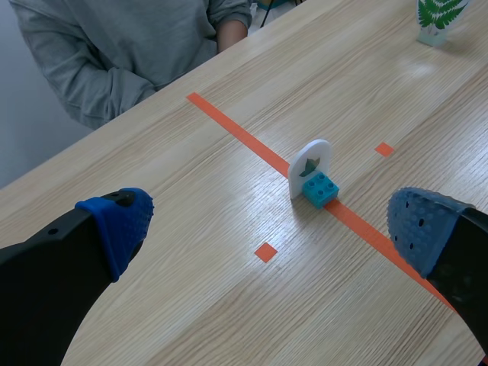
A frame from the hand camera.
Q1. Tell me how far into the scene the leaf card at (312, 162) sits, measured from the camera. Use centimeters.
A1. Depth: 34.9 cm.

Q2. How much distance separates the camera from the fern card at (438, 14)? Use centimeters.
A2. The fern card at (438, 14) sits about 48.4 cm away.

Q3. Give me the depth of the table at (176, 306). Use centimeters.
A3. It's roughly 33.8 cm from the lens.

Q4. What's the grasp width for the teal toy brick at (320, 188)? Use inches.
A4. That'd be about 1.4 in.

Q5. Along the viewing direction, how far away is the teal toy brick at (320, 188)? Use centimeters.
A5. I'd estimate 36.7 cm.

